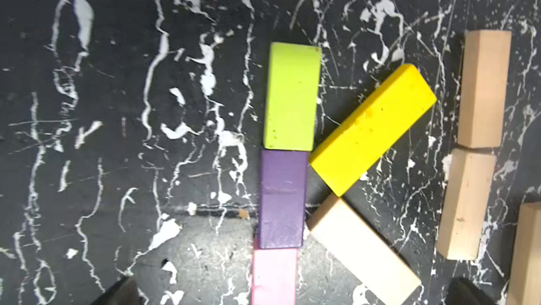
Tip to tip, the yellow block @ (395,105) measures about 9.0 centimetres.
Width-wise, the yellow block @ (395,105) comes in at 3.2 centimetres.
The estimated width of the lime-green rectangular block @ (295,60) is 3.0 centimetres.
